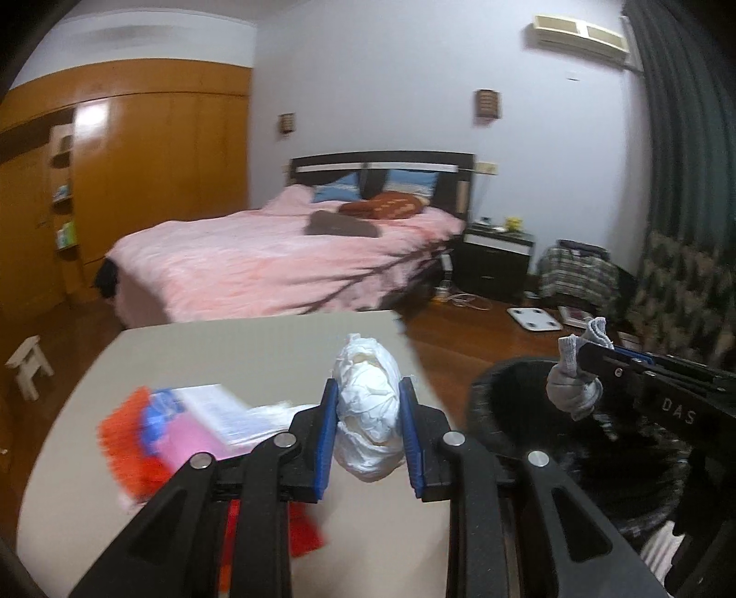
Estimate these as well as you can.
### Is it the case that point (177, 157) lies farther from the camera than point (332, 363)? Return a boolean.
True

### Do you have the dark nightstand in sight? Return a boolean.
True

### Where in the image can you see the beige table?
(239, 354)

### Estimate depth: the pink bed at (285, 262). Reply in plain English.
That's 0.800 m.

